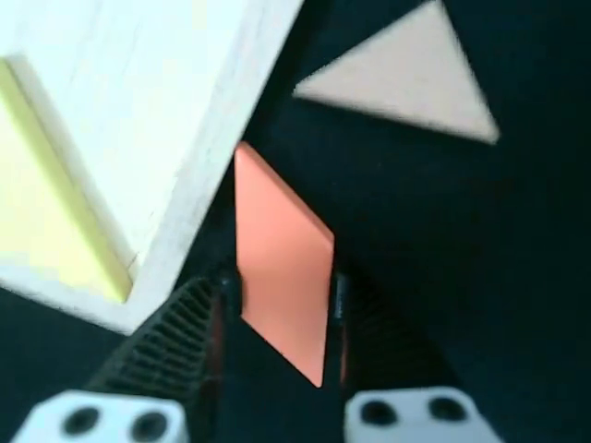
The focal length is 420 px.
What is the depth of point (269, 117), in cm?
10.4
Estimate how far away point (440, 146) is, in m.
0.107
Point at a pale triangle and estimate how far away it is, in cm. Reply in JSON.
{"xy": [406, 79], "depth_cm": 10.0}
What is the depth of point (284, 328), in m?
0.123
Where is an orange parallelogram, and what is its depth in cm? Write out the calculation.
Position in the image: (281, 267)
Endpoints: (237, 265), (332, 263)
Size in the image = sqrt((332 - 237)^2 + (265 - 263)^2) = 95 px
Real size: about 2.6 cm
Distance from the camera = focal length * real size / size in the image = 420 * 2.6 / 95 = 11.5 cm
